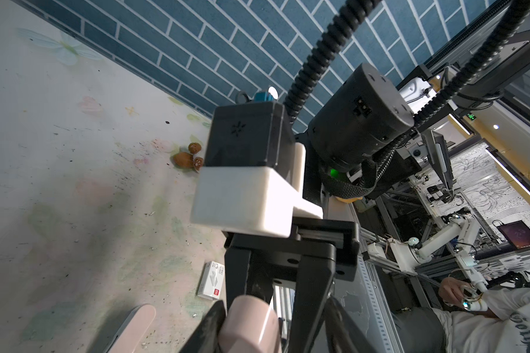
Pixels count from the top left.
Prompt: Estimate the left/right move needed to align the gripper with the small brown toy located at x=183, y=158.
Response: left by 7.6 inches

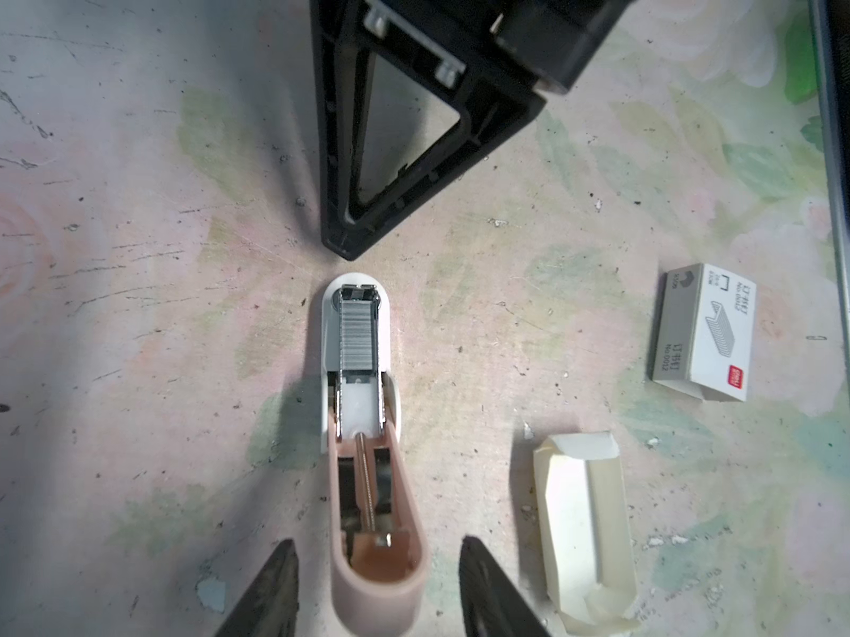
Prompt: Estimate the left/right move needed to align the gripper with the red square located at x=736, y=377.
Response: right by 6.4 inches

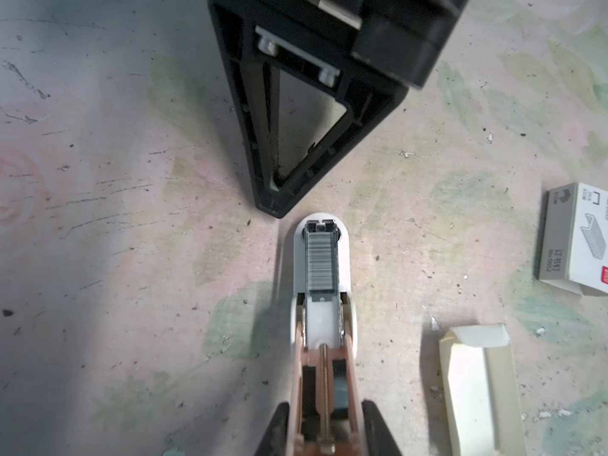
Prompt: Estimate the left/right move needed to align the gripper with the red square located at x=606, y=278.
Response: right by 6.0 inches

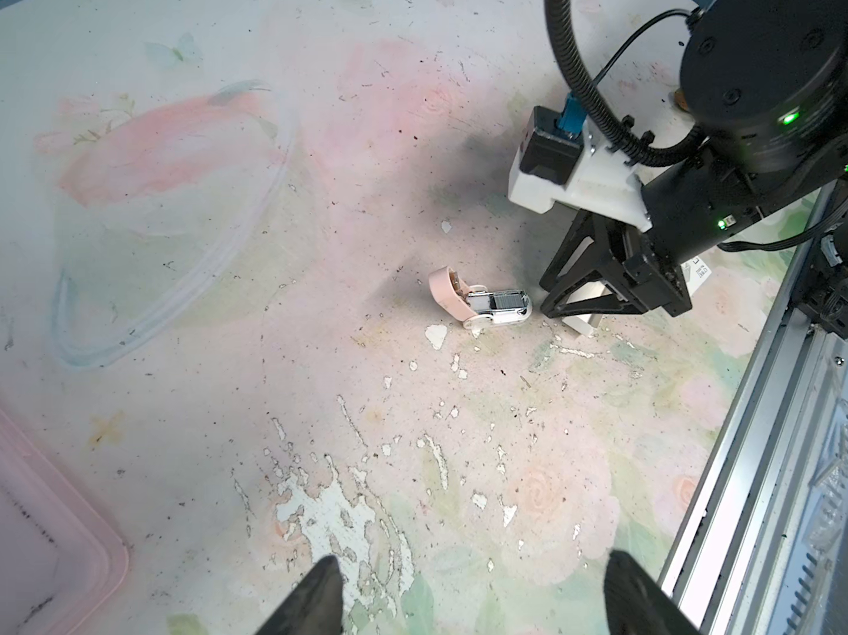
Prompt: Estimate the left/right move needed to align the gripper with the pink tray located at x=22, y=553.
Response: left by 9.7 inches

